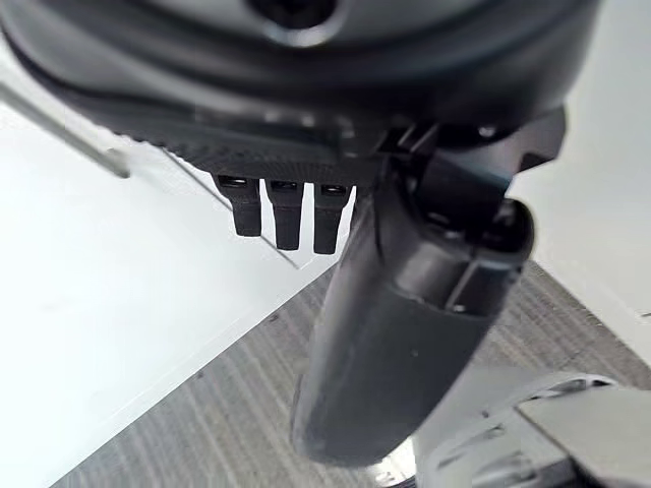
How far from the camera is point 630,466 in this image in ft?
0.229

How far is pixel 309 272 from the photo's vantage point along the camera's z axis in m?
0.701

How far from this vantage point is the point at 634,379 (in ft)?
1.803

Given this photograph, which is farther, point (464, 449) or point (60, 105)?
point (60, 105)

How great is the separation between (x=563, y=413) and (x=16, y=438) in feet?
2.972

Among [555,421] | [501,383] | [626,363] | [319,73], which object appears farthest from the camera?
[626,363]

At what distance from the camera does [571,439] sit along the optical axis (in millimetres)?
82

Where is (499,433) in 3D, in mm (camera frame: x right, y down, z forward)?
(51, 57, 100)

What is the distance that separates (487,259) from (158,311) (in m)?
0.580

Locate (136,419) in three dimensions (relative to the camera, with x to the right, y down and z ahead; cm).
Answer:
(-47.4, 38.2, 72.4)

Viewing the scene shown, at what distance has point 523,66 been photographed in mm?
45

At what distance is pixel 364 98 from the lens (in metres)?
0.048

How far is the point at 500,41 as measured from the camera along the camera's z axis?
42 millimetres

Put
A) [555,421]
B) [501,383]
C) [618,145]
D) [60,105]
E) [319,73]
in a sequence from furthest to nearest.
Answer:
[618,145] → [60,105] → [501,383] → [555,421] → [319,73]

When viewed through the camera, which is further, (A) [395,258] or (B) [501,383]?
(B) [501,383]

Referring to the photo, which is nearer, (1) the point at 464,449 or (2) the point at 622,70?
(1) the point at 464,449

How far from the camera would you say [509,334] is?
620mm

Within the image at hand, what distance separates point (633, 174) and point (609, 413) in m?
0.414

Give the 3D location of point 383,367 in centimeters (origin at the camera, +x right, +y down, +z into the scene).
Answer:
(0.9, 2.3, 6.4)

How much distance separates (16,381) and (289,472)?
19.18 inches

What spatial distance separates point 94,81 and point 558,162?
553 millimetres

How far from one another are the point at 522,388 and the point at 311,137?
11.4 cm

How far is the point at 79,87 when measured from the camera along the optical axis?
0.049m
